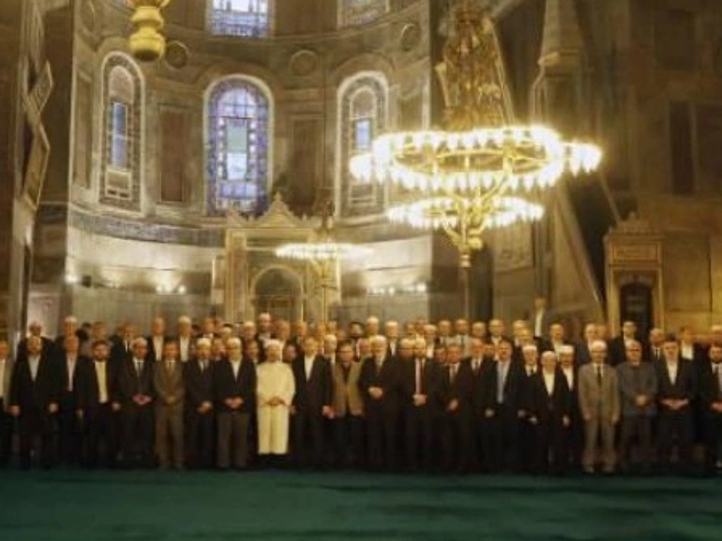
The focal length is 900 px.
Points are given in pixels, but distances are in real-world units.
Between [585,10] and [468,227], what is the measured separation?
5388 millimetres

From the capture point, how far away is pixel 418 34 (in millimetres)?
23187

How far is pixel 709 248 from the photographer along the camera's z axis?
15739mm

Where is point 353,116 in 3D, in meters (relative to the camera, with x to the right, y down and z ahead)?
(-0.21, -4.25, 25.05)

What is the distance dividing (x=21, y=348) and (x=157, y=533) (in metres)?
4.32

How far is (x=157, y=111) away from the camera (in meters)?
24.2

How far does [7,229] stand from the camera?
48.3 ft

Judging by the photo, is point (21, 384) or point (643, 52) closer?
point (21, 384)

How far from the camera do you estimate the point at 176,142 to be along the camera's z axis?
24568 mm

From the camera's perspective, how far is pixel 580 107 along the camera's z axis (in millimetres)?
15708

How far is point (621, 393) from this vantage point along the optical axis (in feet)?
31.8

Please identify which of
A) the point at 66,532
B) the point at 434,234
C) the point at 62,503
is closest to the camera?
the point at 66,532

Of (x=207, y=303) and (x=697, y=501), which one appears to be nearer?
(x=697, y=501)

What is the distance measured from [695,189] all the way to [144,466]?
11.1m

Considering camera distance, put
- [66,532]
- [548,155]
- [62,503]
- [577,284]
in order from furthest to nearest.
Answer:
[577,284] → [548,155] → [62,503] → [66,532]

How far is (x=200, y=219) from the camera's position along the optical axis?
24429 millimetres

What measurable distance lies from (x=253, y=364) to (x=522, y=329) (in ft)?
10.1

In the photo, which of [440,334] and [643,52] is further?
[643,52]

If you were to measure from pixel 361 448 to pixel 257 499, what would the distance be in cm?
274

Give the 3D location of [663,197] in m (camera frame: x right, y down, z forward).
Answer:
(5.20, -1.26, 15.99)

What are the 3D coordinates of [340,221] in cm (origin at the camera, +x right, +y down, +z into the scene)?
(-55, -132, 2428)

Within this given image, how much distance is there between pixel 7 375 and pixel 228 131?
16506 millimetres

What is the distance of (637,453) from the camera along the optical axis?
1015 cm
